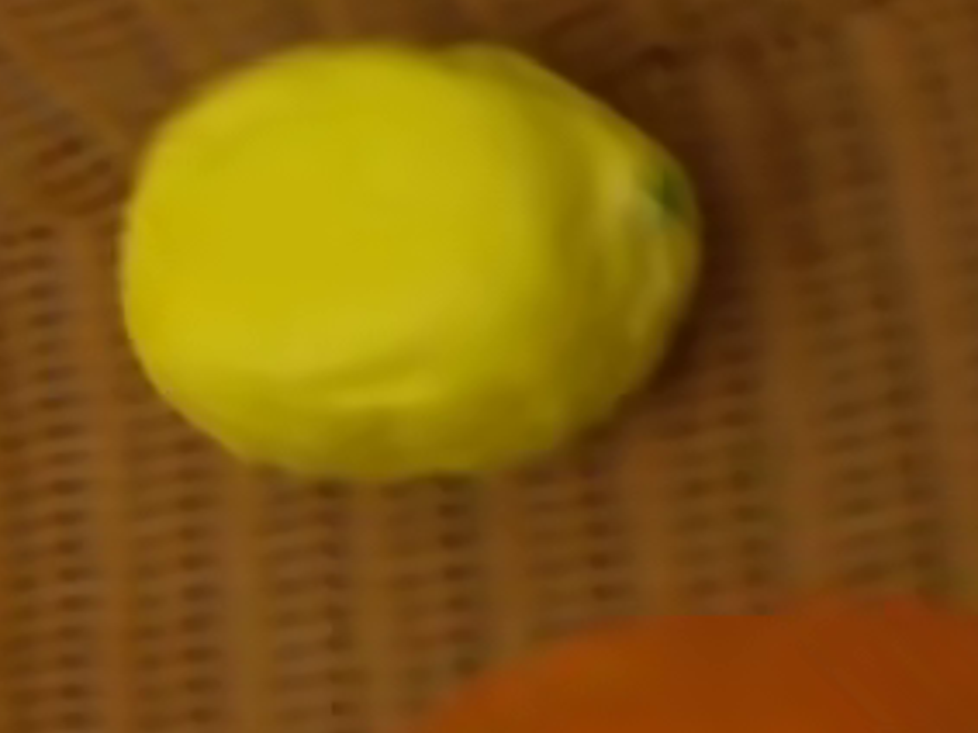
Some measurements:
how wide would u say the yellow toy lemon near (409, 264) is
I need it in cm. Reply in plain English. The real-world width of the yellow toy lemon near (409, 264) is close to 8.1cm.
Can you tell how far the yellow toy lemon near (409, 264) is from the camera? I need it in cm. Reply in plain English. The z-distance from the camera to the yellow toy lemon near (409, 264) is 28.9cm.
